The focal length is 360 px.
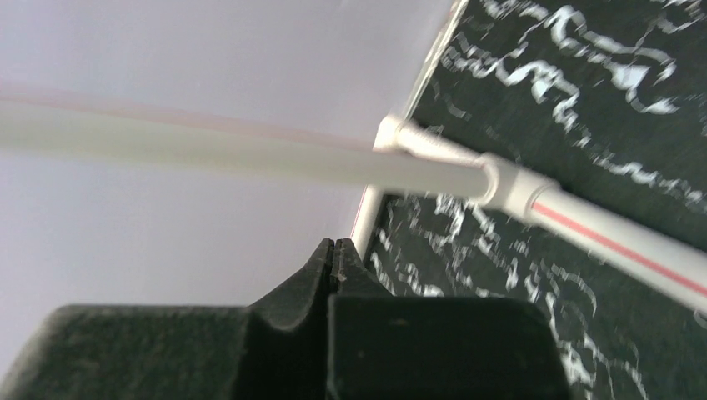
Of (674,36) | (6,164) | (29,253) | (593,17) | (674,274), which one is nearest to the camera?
(674,274)

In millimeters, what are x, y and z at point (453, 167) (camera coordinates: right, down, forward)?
(65, -24, 237)

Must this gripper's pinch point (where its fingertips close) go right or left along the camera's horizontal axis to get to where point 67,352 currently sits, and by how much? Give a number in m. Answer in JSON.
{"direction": "left", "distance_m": 0.017}

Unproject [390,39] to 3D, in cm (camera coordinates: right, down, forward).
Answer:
(4.0, -18.2, 40.0)

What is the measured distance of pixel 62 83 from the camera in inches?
12.93

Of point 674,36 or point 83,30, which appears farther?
point 83,30

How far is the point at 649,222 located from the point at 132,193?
48.1 cm

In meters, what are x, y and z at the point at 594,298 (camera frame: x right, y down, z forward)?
(0.154, 0.061, 0.230)

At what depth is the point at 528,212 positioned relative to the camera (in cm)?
24.7

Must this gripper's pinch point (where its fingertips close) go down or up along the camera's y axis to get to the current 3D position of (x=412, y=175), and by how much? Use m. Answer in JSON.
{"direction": "up", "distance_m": 0.035}

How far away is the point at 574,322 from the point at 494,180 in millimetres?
108

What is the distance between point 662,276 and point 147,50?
418 millimetres

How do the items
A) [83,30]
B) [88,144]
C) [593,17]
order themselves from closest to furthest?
[88,144] → [593,17] → [83,30]

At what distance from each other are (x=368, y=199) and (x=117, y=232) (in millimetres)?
317

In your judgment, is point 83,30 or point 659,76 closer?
point 659,76

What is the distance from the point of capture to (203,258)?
516 millimetres

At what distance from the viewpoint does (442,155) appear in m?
0.339

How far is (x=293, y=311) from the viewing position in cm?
7.4

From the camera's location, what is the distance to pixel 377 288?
0.296 feet

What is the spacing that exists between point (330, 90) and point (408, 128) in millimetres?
101

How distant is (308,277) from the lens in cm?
9.9

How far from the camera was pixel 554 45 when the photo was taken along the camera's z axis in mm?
274

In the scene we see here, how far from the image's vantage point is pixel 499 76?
319 mm

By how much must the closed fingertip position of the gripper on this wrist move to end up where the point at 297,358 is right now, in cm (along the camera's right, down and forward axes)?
(0.0, 0.4, -9.9)

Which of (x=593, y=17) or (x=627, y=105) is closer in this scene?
(x=627, y=105)

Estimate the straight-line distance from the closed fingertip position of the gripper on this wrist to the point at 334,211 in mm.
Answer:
380

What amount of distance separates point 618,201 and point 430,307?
24.7 centimetres
